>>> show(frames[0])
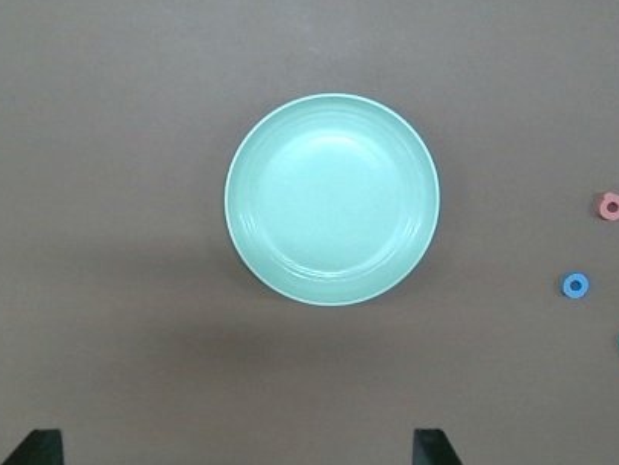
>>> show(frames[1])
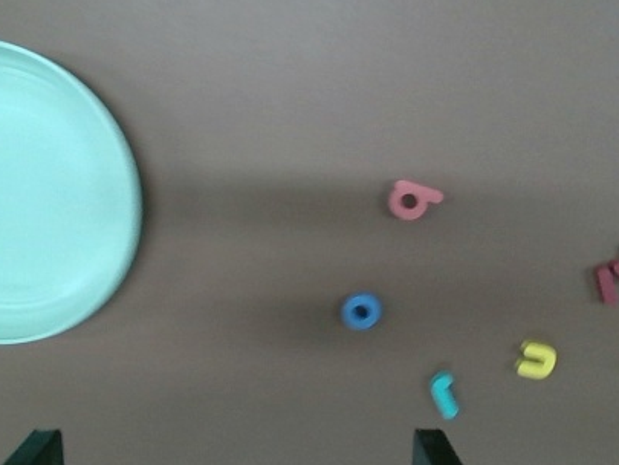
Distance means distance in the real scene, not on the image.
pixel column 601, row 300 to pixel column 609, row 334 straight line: 1.1 inches
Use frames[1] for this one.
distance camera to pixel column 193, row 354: 16.5 inches
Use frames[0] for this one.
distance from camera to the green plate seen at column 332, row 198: 22.3 inches
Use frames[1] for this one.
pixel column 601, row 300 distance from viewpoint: 16.7 inches
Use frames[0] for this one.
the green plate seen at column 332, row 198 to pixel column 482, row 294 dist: 7.0 inches
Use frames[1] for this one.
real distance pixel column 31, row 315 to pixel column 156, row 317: 3.3 inches
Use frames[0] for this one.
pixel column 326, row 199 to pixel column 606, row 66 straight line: 11.5 inches
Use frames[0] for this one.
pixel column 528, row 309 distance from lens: 23.7 inches
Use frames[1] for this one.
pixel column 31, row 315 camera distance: 15.3 inches
